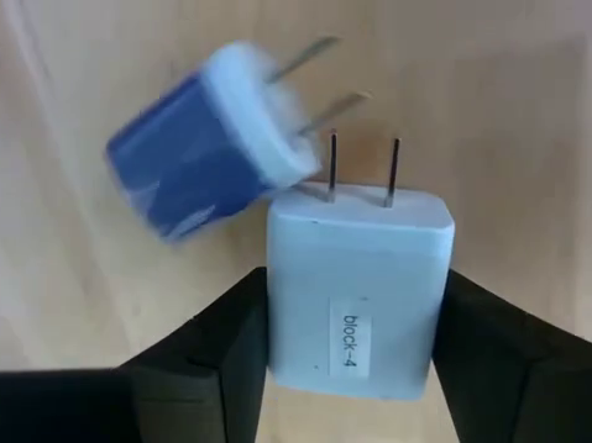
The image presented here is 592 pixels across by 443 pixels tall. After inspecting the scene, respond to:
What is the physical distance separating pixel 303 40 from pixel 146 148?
0.134 ft

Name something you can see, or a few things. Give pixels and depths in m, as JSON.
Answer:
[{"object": "blue charger", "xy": [213, 140], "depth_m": 0.073}, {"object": "white charger", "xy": [357, 293], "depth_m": 0.083}]

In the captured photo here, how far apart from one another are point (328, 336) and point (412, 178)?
0.042 metres

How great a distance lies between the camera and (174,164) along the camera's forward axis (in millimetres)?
75

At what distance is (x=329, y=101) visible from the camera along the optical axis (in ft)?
0.300

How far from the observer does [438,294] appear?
8.2cm

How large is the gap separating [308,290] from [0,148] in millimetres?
90

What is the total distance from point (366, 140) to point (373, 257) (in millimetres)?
29

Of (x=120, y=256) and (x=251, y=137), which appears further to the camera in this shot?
(x=120, y=256)

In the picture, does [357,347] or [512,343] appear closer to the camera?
[512,343]

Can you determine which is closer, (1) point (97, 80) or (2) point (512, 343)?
(2) point (512, 343)

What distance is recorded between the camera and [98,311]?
124mm

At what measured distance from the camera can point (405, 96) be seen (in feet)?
0.290

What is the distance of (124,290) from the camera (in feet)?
0.392

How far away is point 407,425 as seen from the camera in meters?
0.123

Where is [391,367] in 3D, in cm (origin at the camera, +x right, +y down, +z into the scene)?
(2.1, 3.2, 8.7)

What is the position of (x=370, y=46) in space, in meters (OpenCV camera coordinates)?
(0.016, -0.038, 0.086)

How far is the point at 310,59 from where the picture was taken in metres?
0.089
